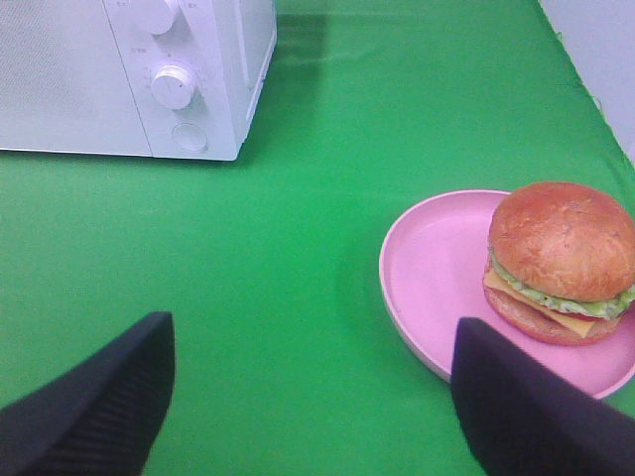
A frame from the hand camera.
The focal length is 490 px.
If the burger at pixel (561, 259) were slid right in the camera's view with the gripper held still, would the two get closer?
no

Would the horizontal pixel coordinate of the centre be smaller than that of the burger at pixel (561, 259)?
yes

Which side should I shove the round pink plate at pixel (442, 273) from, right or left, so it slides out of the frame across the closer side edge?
left

